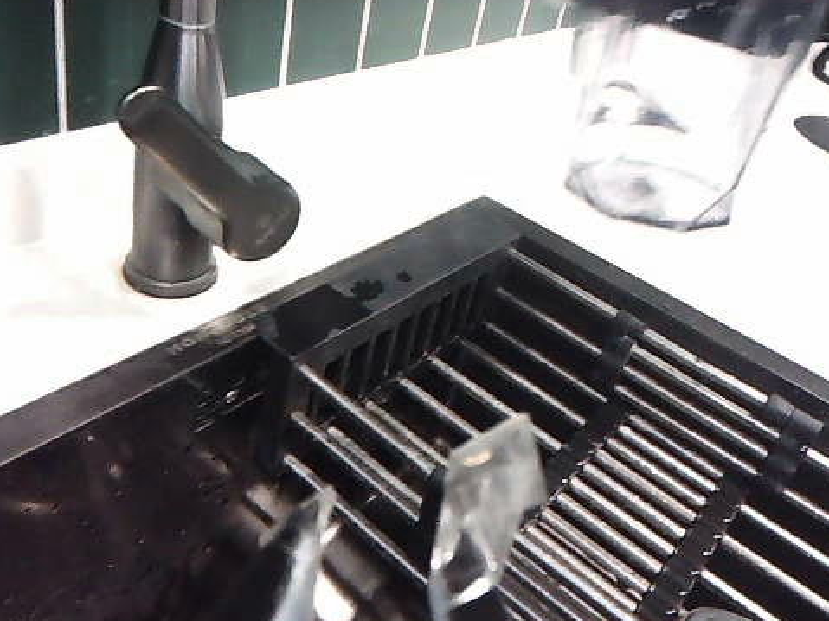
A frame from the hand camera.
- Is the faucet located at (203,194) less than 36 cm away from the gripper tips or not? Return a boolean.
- true
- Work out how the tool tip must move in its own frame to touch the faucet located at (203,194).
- left 9.4 cm, then down 6.5 cm, then forward 22.1 cm
